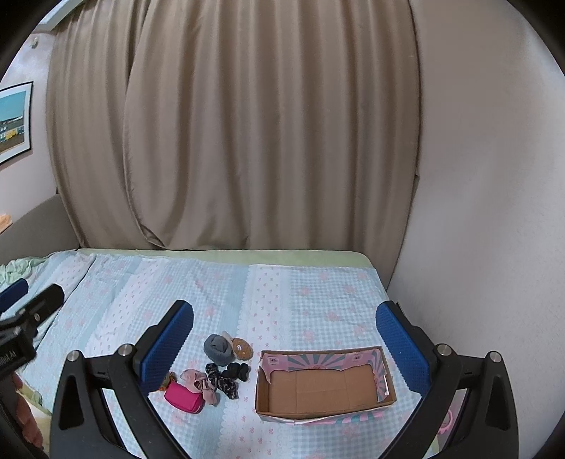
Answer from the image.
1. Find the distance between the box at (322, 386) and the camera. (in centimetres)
43.6 centimetres
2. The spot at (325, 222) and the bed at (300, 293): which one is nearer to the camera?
the bed at (300, 293)
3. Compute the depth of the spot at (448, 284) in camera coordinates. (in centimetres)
61.1 centimetres
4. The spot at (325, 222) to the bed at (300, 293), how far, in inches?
14.3 inches
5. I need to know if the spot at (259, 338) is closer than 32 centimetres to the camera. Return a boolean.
false
